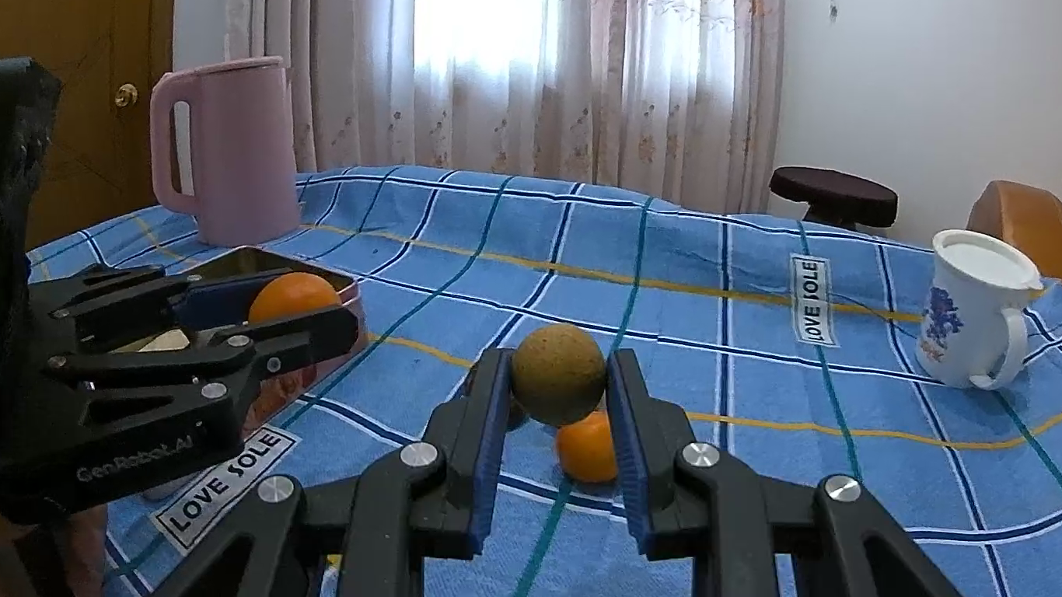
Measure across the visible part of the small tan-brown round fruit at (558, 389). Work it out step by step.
True size ≈ 2.7 cm
Edges: (558, 323), (558, 426)
Size in the image = 426 - 323 = 103 px
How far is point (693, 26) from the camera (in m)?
1.81
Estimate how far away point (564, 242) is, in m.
0.45
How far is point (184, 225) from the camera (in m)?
0.49
